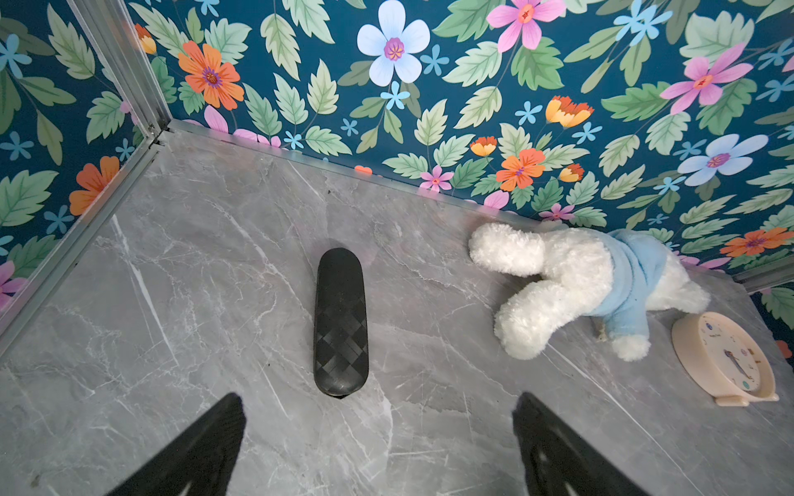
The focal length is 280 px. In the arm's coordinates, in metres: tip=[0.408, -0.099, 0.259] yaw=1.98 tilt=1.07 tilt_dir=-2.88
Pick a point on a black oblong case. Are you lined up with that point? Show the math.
Black oblong case: pixel (340, 308)
Spot straight below the gripper: (327, 433)
Error right in the image: about 0.000 m
Error up in the image: about 0.114 m
Image right, in the arm's axes = (cos(yaw), sin(yaw)) = (cos(1.98), sin(1.98)) = (-0.398, 0.917)
Image up, in the arm's axes = (-sin(yaw), cos(yaw)) = (-0.917, -0.398)
Move = error right * image right + error up * image up = 0.000 * (-0.398, 0.917) + 0.114 * (-0.917, -0.398) = (-0.105, -0.045) m
Goal = tip + move = (0.408, -0.099) + (-0.105, -0.045) = (0.303, -0.144) m
Length of the move = sqrt((-0.105)^2 + (-0.045)^2) = 0.114 m
Lined up (within 0.02 m)? 0.114 >= 0.02, so no
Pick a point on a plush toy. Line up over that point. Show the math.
Plush toy: pixel (613, 276)
Spot straight below the gripper: (327, 433)
Error right in the image: about 0.339 m
Error up in the image: about 0.157 m
Image right, in the arm's axes = (cos(yaw), sin(yaw)) = (cos(1.98), sin(1.98)) = (-0.398, 0.917)
Image up, in the arm's axes = (-sin(yaw), cos(yaw)) = (-0.917, -0.398)
Move = error right * image right + error up * image up = 0.339 * (-0.398, 0.917) + 0.157 * (-0.917, -0.398) = (-0.279, 0.248) m
Goal = tip + move = (0.408, -0.099) + (-0.279, 0.248) = (0.129, 0.149) m
Length of the move = sqrt((-0.279)^2 + 0.248^2) = 0.373 m
Lined up before moving (within 0.02 m)? 0.373 >= 0.02, so no
